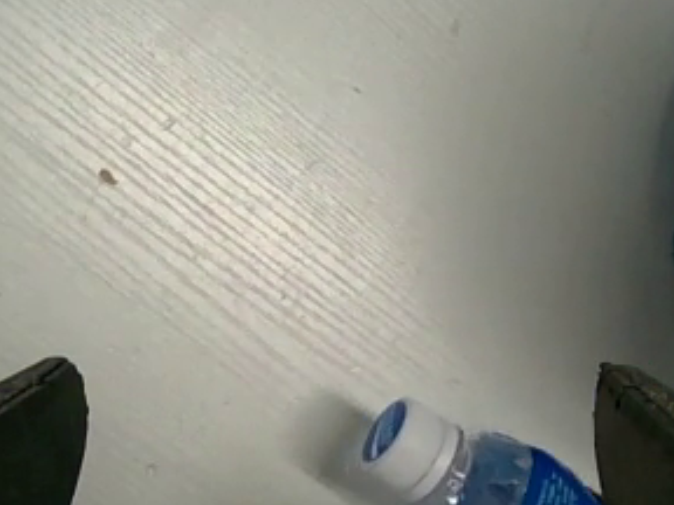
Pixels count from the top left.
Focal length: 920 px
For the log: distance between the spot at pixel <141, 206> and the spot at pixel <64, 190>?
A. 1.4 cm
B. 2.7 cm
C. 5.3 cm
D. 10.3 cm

B

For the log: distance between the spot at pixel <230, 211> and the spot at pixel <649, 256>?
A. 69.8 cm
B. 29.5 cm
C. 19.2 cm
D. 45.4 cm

C

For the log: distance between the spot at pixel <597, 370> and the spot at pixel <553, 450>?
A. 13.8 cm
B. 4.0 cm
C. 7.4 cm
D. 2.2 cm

B

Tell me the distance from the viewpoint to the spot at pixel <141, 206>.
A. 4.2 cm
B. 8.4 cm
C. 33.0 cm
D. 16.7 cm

C

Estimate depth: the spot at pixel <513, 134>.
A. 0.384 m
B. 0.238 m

A

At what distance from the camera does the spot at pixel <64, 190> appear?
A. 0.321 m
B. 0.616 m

A

